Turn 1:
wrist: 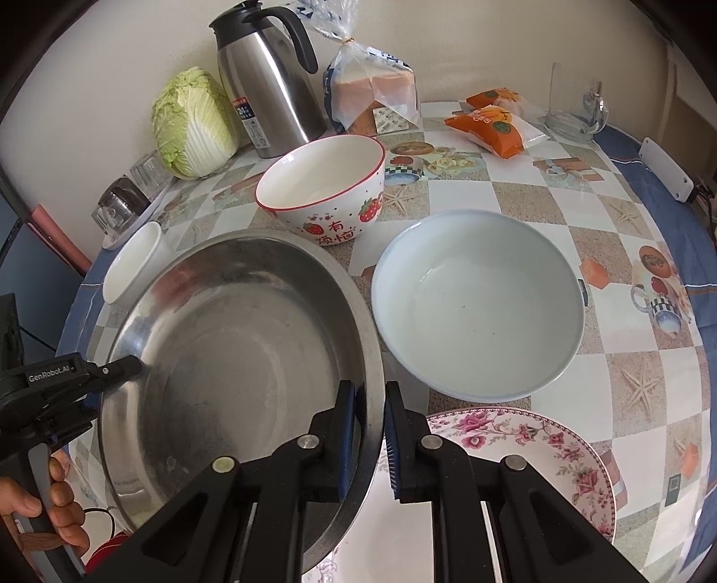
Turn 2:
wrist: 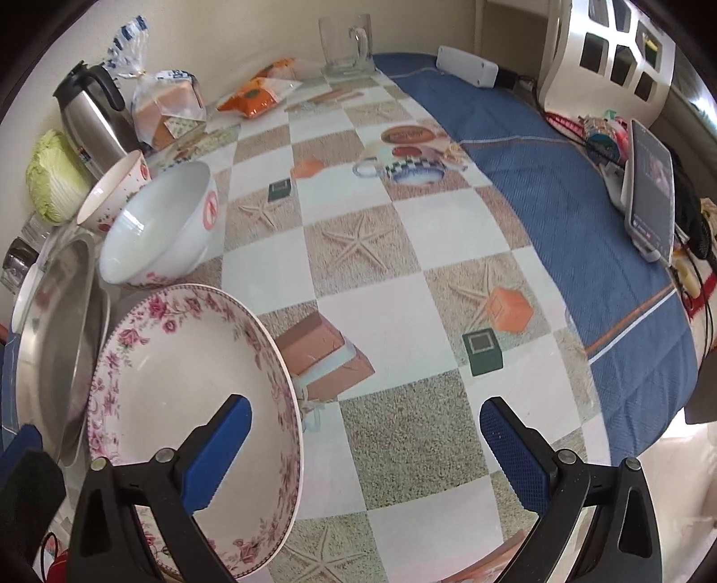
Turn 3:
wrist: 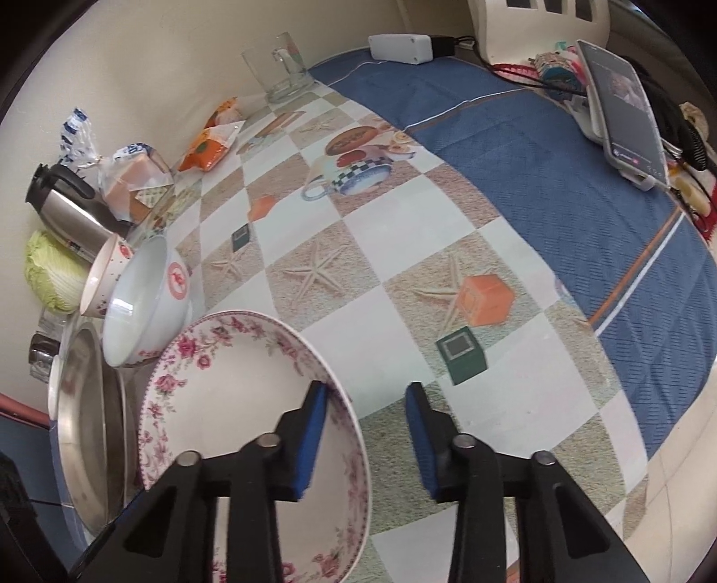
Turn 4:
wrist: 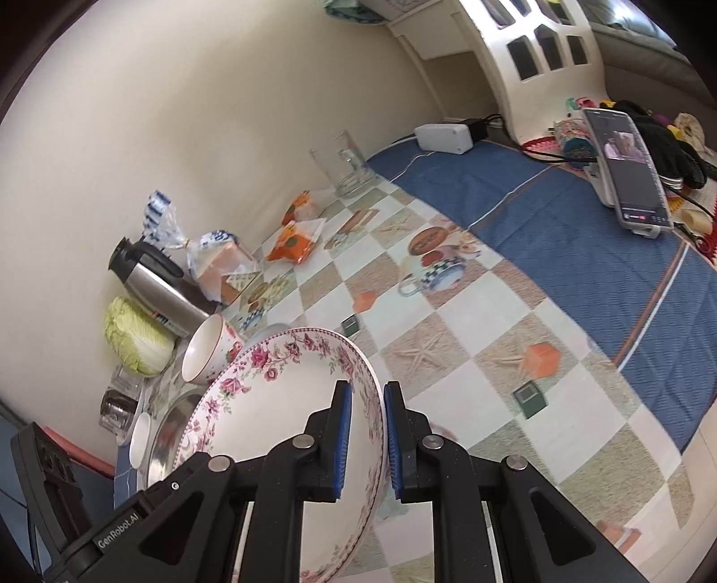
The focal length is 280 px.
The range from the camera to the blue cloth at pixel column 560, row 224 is 223 millimeters.
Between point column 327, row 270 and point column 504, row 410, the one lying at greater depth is point column 327, row 270.
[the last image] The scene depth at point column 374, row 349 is 269 millimeters.
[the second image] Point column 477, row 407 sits 131 millimeters from the camera.
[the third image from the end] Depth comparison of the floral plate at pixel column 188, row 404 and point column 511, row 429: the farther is the floral plate at pixel column 188, row 404.
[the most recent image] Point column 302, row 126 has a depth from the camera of 475 millimeters.
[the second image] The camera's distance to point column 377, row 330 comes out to 153 millimeters.
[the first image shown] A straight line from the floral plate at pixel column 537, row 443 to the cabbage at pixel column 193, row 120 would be 554 millimeters long.
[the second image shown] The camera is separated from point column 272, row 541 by 89 millimeters.
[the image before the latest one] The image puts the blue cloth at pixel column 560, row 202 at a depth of 138 millimeters.
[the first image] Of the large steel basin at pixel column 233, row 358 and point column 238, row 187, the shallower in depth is the large steel basin at pixel column 233, row 358.
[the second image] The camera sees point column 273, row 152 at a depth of 235 millimeters.
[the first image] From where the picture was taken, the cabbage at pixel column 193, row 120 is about 290 millimeters away.
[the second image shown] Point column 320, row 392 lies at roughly 143 millimeters from the camera.
